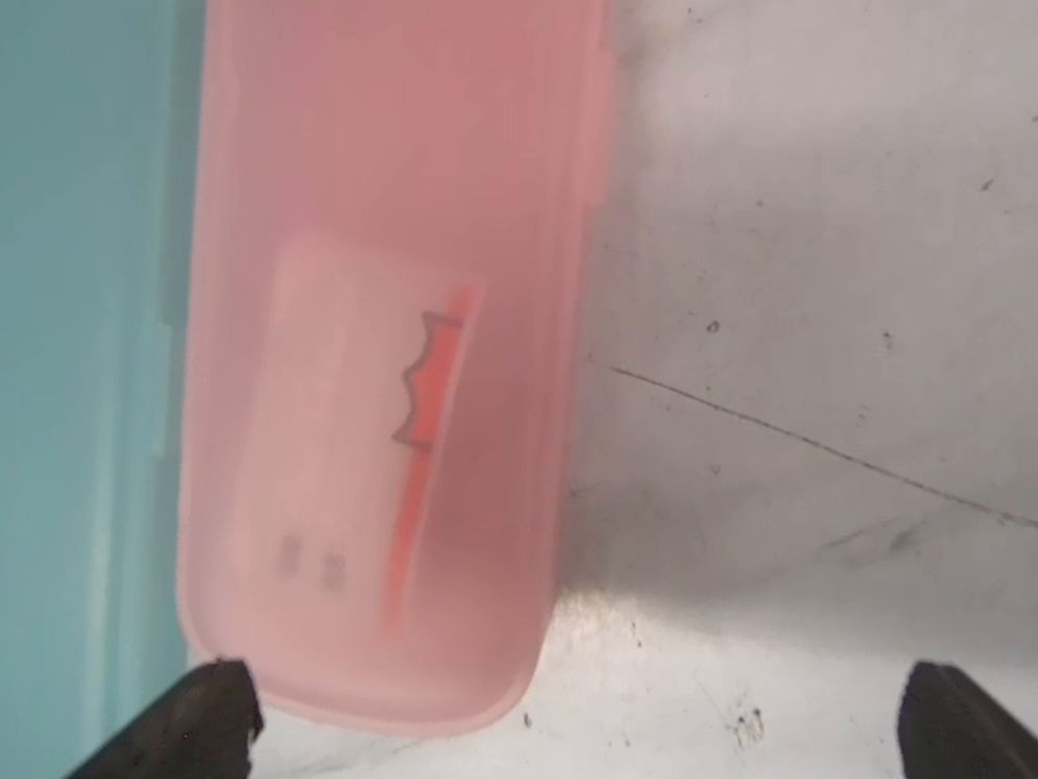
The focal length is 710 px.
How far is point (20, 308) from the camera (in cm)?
14.1
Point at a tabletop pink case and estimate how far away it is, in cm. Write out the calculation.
Pixel: (404, 154)
Edges: (199, 182), (593, 206)
Apparent span = √((593 − 199)² + (206 − 182)²) = 395 px
Real span ≈ 7.4 cm
Distance from the camera = focal length × real span / apparent span = 710 × 7.4 / 395 = 13.3 cm
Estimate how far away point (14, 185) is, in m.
0.14
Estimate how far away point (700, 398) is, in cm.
13.8
